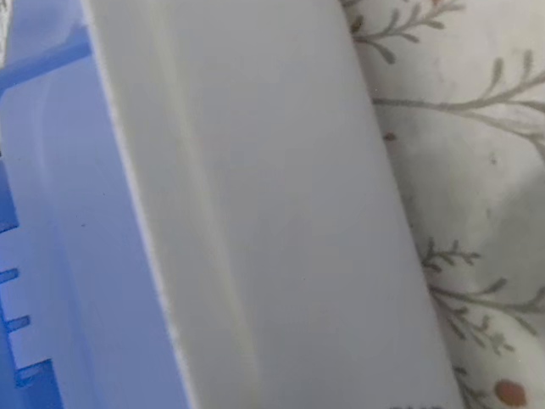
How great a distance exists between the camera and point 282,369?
0.329 ft

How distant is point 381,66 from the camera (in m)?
0.125

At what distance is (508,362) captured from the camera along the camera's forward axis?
113mm

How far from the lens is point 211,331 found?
0.312ft

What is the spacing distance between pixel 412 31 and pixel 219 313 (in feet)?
0.205

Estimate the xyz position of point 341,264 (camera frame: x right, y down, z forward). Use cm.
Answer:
(1.4, 1.0, 11.0)

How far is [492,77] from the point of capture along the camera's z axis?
0.097 m

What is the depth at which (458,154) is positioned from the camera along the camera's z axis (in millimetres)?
110

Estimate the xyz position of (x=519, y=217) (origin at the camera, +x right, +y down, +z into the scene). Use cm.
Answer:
(4.6, 0.3, 10.0)

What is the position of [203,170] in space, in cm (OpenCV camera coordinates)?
(-1.0, -0.6, 10.0)

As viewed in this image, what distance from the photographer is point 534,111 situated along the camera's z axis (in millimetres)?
90

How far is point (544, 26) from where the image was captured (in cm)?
8.4

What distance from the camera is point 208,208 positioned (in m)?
0.099
